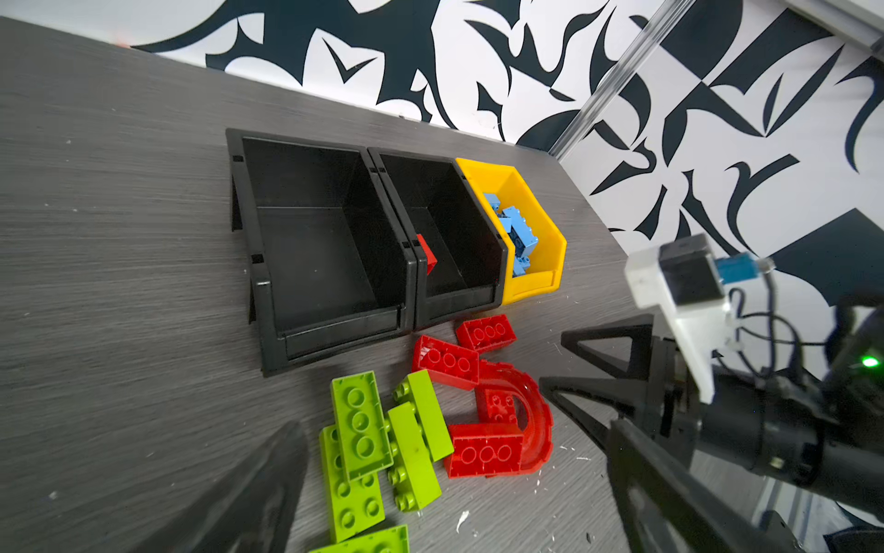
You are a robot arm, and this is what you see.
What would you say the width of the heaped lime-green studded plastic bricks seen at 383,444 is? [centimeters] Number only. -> 3.4
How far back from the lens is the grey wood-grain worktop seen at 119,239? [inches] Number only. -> 9.8
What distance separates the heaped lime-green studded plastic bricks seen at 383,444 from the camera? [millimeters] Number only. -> 224
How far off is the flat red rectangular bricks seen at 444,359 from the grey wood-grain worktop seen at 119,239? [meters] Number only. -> 0.288
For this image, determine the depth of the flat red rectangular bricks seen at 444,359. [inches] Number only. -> 12.1
